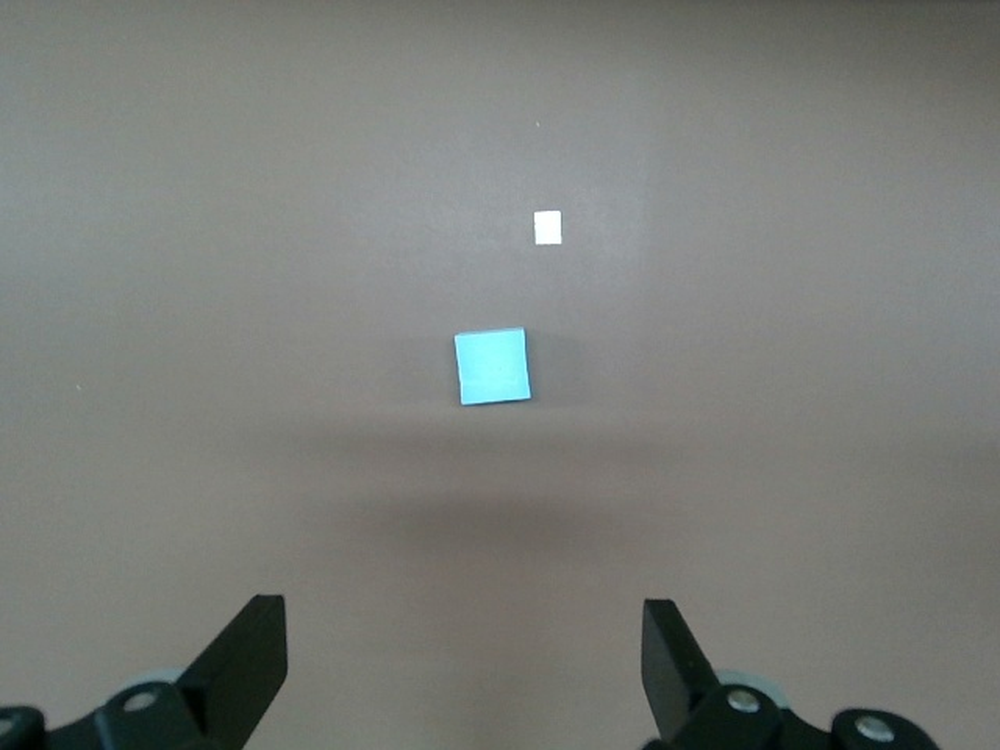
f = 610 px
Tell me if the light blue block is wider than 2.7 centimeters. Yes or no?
yes
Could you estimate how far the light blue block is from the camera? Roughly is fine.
The camera is 55 centimeters from the light blue block.
